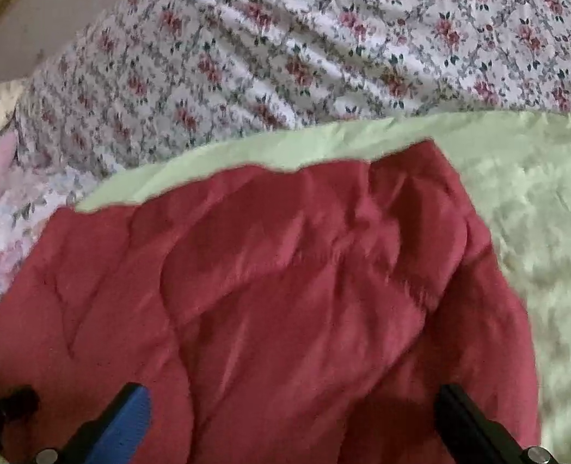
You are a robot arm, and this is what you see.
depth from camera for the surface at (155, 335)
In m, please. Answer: Roughly 0.171 m from the viewpoint.
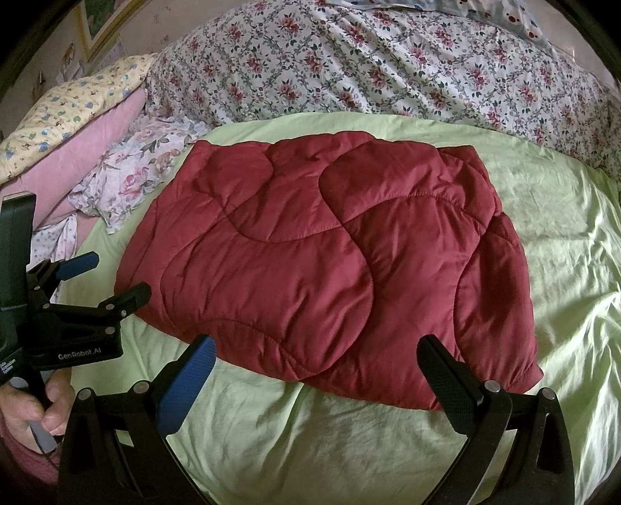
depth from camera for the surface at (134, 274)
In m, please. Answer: Roughly 0.231 m from the viewpoint.
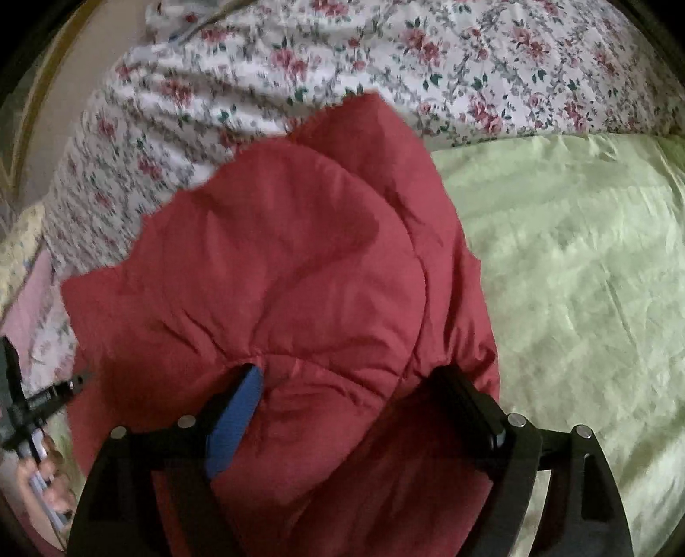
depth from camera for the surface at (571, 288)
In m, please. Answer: Roughly 0.133 m from the viewpoint.
